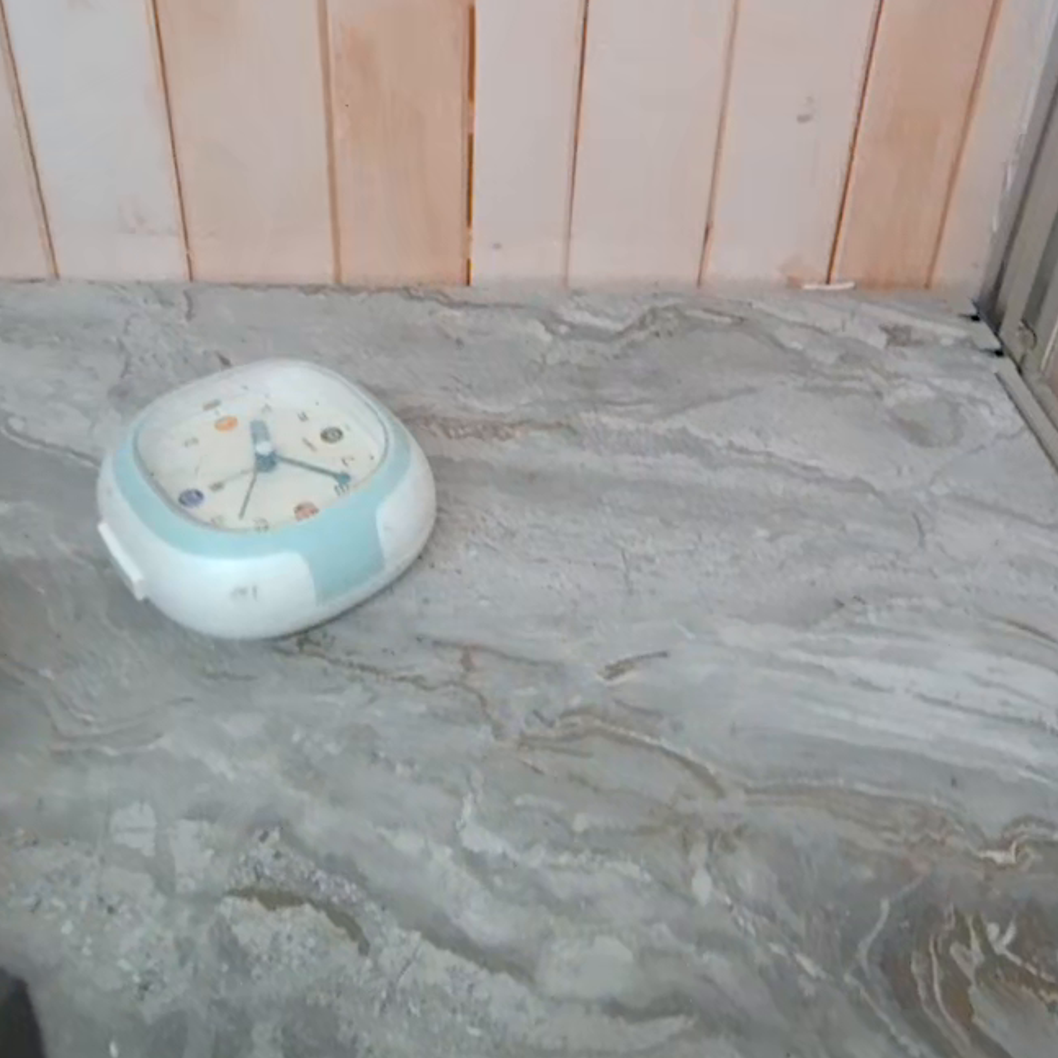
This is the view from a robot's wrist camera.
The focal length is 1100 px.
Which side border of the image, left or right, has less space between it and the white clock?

left

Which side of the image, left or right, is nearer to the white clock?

left

